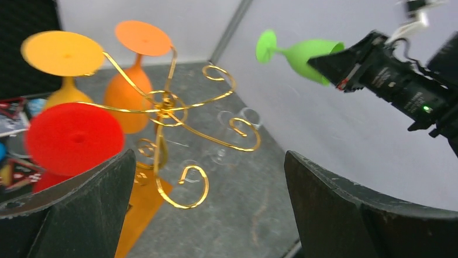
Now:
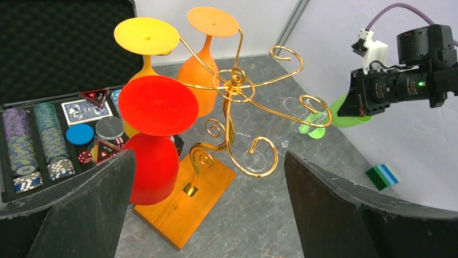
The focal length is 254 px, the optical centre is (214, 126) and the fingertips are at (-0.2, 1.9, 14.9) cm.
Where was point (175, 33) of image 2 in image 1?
[99, 52]
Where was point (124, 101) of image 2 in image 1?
[39, 132]
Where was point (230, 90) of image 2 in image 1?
[160, 113]
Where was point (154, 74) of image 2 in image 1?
[74, 98]
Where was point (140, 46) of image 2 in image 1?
[57, 65]
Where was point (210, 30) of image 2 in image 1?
[140, 48]
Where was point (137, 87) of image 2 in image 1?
[54, 116]
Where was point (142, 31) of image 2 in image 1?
[60, 48]
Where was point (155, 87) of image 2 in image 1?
[75, 116]
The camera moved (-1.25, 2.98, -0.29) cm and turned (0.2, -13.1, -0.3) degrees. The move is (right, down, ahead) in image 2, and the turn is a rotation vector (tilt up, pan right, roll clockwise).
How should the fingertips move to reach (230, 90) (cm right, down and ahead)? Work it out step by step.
In image 1: (160, 113)
Lens distortion: small
Corrected for the turn = (160, 113) rotated by (-0.2, 13.1, 0.3) degrees = (219, 114)
Shift in y = 114 − 90 = 24 px
Pixels from centre = 114 − 126 = -12 px
Depth = (focal length × move down − pixels from centre × move ahead) / shift = (254 × 2.98 − (-12) × (-0.29)) / 24 = (756.92 − 3.48) / 24 = 753.44 / 24 = 31.4 cm
Right of the camera = (x − centre x) × depth / focal length = (230 − 214) × 31.4 / 254 = 2.0 cm
Down from the camera = (y − centre y) × depth / focal length = (90 − 126) × 31.4 / 254 = -4.5 cm
Offset = (right, down, depth) − fingertips = (2.0, -4.5, 31.4) − (-0.2, 1.9, 14.9) = (2.2, -6.4, 16.5) cm
If I closed now, would that point be between the fingertips? no
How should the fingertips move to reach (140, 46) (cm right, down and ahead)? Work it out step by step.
In image 1: (57, 65)
Lens distortion: small
Corrected for the turn = (57, 65) rotated by (-0.2, 13.1, 0.3) degrees = (129, 72)
Shift in y = 72 − 46 = 26 px
Pixels from centre = 72 − 126 = -54 px
Depth = (focal length × move down − pixels from centre × move ahead) / shift = (254 × 2.98 − (-54) × (-0.29)) / 26 = (756.92 − 15.66) / 26 = 741.26 / 26 = 28.5 cm
Right of the camera ≈ -8.4 cm
Down from the camera ≈ -9.1 cm
Offset = (right, down, depth) − fingertips = (-8.4, -9.1, 28.5) − (-0.2, 1.9, 14.9) = (-8.2, -11.0, 13.6) cm
If I closed now, would that point be between the fingertips? no
